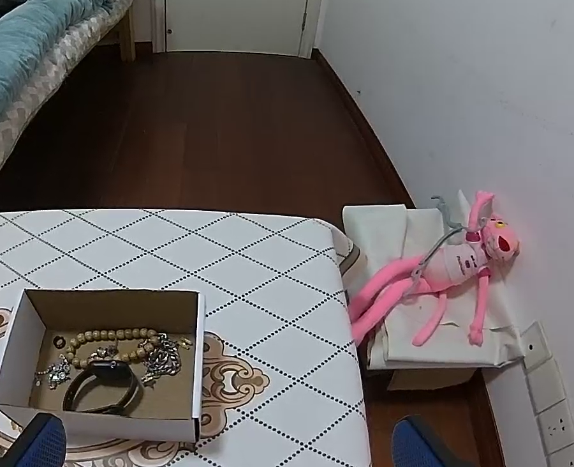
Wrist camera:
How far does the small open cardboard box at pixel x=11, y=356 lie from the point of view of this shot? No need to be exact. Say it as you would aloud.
twenty-six centimetres
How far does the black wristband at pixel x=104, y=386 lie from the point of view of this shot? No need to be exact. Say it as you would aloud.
thirty-two centimetres
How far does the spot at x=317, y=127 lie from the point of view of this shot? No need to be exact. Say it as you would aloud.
one hundred sixty-two centimetres
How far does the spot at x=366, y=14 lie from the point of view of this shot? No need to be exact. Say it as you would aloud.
one hundred forty-five centimetres
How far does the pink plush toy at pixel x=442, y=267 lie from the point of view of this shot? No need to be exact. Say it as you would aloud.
seventy-nine centimetres
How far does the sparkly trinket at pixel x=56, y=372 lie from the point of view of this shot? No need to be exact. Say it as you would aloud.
thirty-one centimetres
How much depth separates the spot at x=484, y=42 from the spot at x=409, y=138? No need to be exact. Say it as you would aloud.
forty-three centimetres
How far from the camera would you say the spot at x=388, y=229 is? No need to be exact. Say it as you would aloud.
ninety centimetres
